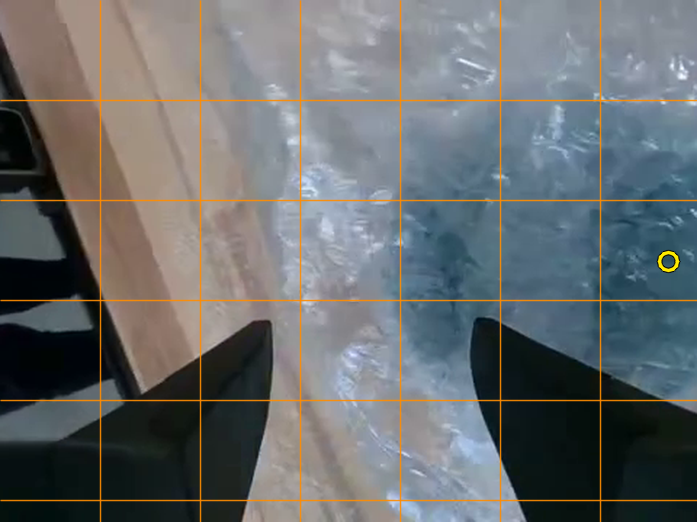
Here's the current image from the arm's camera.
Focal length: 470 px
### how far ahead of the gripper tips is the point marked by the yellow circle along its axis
8 centimeters.

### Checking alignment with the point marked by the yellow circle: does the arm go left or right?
Right.

